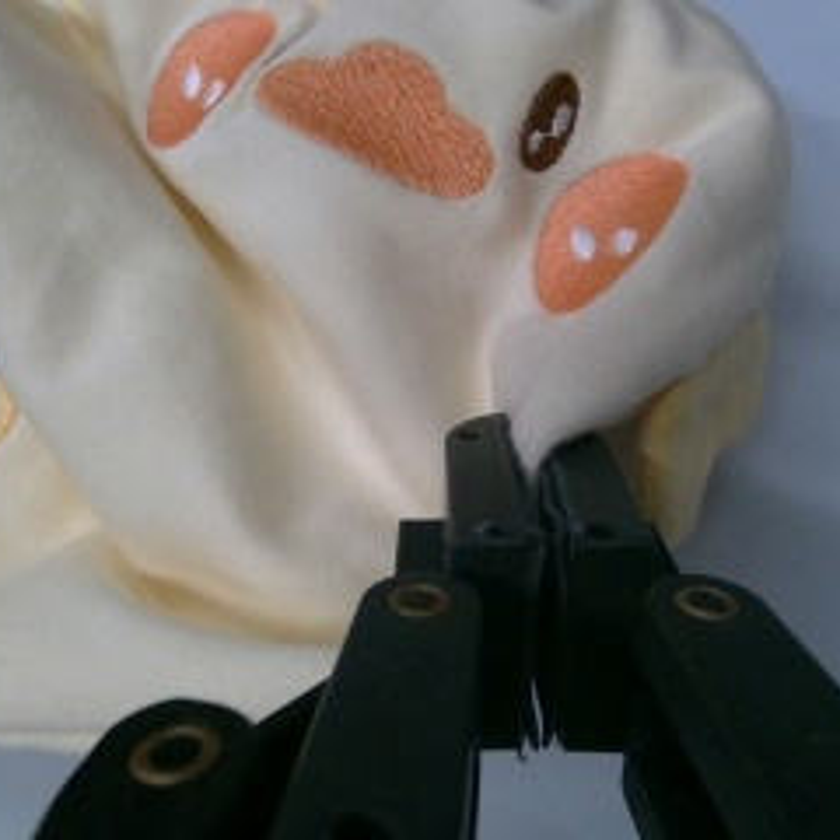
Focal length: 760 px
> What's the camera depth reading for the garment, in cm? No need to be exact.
14
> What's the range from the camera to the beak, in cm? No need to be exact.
12
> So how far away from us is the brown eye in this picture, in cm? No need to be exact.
11
